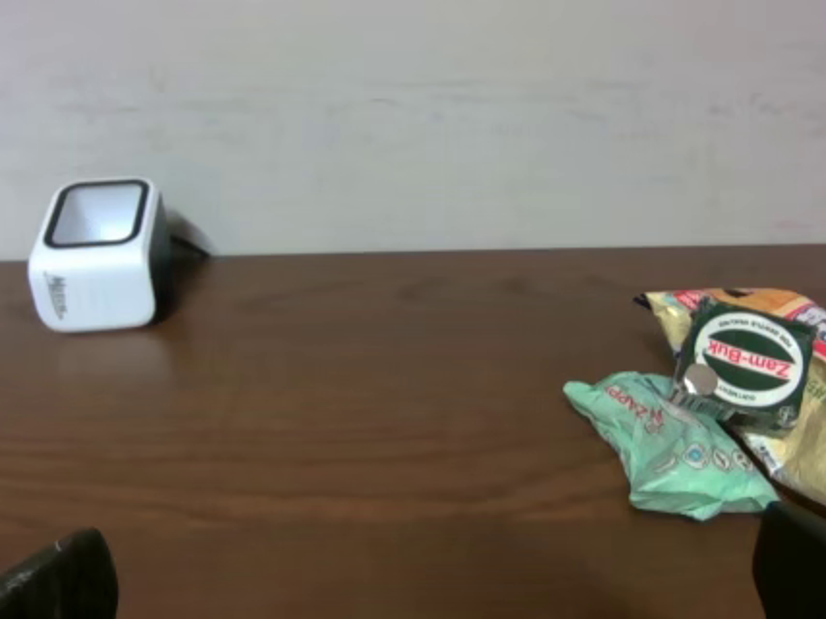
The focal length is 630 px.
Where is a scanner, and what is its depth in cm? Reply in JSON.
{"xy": [97, 256], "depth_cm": 46.9}
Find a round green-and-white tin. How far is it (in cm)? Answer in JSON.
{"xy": [747, 362], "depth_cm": 34.1}
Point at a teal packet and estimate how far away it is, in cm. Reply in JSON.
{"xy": [670, 445], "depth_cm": 32.5}
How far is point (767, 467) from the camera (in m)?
0.34
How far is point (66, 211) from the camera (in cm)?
49.1
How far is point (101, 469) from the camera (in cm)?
35.9
